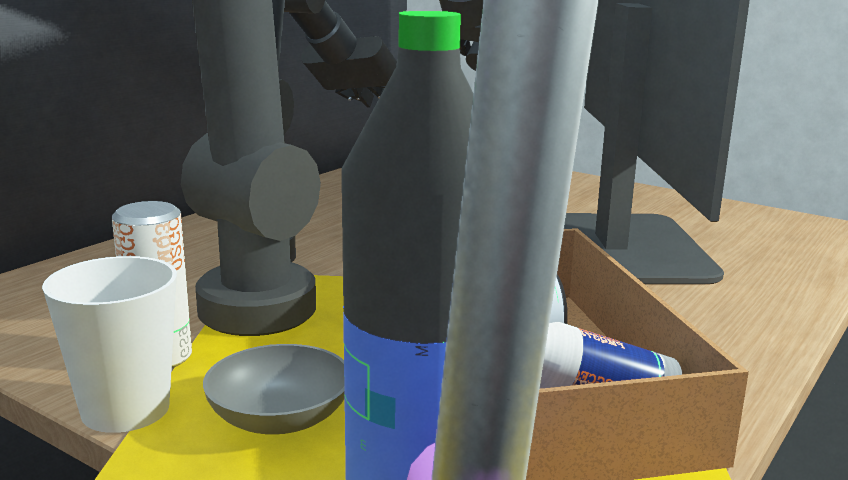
Estimate how far the surface at <200, 246> lies from the bowl located at <276, 387> in the physical scene. Give it in metres. Round it. Answer: approx 0.37 meters
Report the depth value at the surface at <333, 365>. Give it in metres. Round it. Answer: I'd say 0.68 meters.
I'm trying to tell which is farther from the camera, the bottle located at <403, 249> or the cup located at <116, 338>. Answer: My answer is the cup.
Farther one, the bowl located at <276, 387> or the monitor located at <662, 125>? Answer: Looks like the monitor.
distance from camera to the surface at <681, 258> in metres? Round it. Answer: The camera is 0.97 meters from the surface at <681, 258>.
At what distance from the camera does the surface at <192, 439> appear in metres? Round it. Answer: Its depth is about 0.62 meters.
